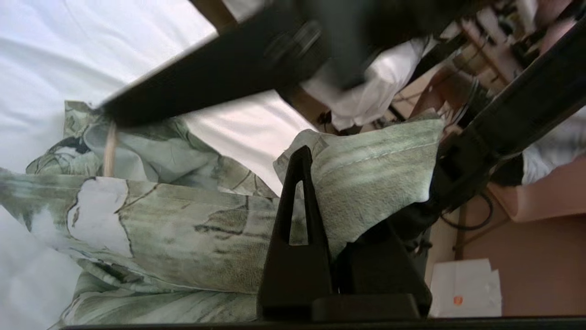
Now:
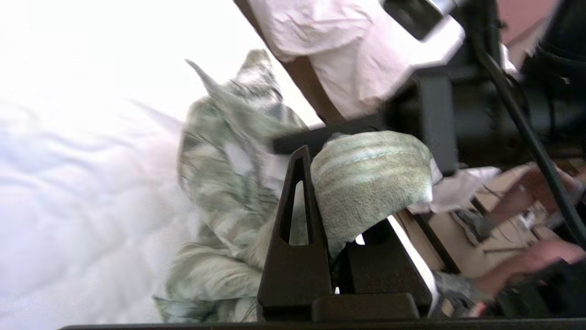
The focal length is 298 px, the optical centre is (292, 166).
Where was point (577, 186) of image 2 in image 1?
[474, 84]
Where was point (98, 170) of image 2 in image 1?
out of view
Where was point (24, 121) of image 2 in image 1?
out of view
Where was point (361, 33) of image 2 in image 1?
out of view
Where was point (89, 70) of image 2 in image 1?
out of view
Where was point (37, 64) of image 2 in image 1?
out of view
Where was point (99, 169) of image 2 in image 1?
out of view
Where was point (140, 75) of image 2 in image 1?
out of view
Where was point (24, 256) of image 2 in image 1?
out of view
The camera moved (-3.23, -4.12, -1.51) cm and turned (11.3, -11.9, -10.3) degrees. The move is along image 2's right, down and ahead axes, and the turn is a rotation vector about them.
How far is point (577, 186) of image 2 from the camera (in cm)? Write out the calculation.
Same point in image 1: (474, 84)
Lens distortion: small
Without the rotation = (474, 84) rotated by (-11.3, 11.9, 10.3) degrees = (575, 180)
Disparity in y = 180 - 186 = -6 px, too small to triangulate
Estimated depth ≈ 125.5 cm
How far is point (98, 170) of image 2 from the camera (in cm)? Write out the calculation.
Same point in image 1: out of view, so can't triangulate
Estimated depth ≈ 38.5 cm
